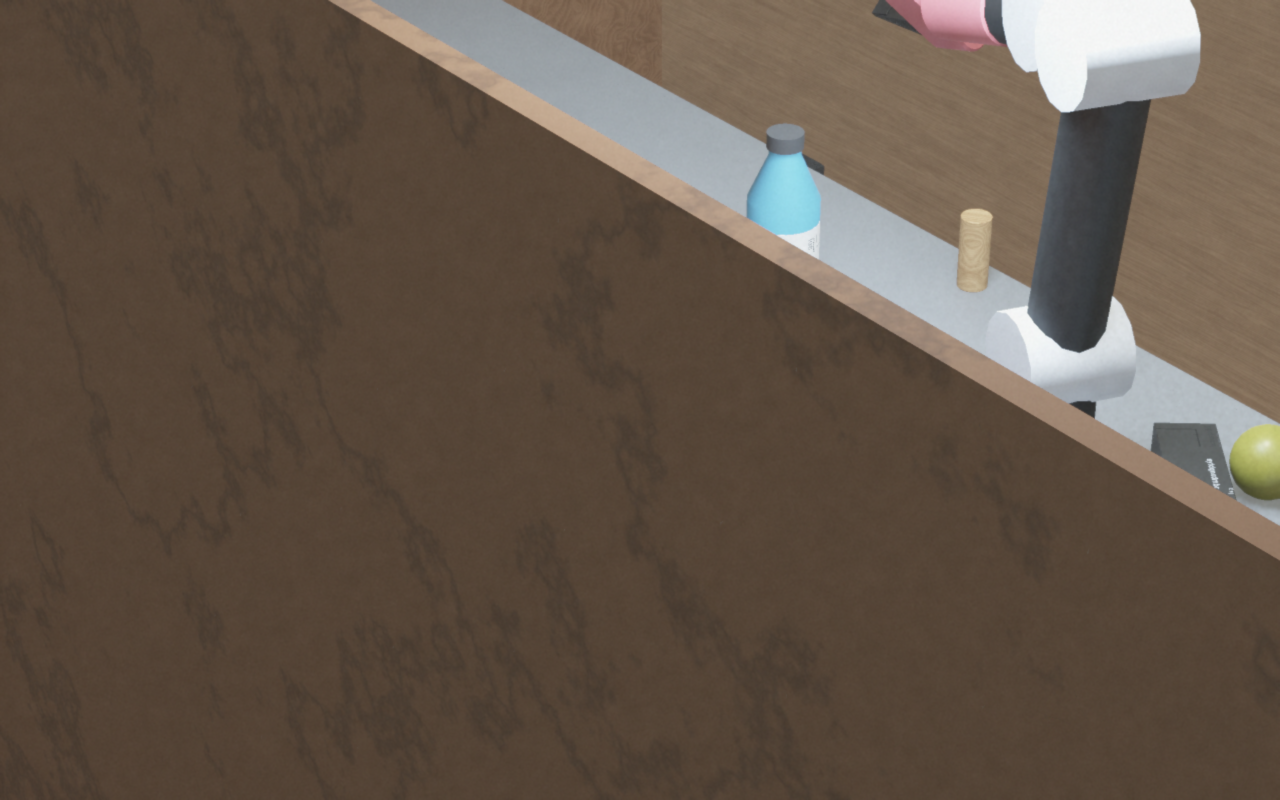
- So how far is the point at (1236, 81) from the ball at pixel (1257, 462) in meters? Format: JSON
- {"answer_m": 2.96}
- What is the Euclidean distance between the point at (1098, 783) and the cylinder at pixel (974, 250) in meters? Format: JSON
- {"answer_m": 1.06}
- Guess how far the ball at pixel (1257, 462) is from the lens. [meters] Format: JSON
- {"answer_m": 2.04}
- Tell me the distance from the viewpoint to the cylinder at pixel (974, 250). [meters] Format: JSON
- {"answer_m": 2.32}
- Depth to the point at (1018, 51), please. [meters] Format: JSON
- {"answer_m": 2.06}
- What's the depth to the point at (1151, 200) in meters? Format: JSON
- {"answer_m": 4.48}
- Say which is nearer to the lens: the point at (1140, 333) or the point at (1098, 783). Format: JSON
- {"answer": "point at (1098, 783)"}
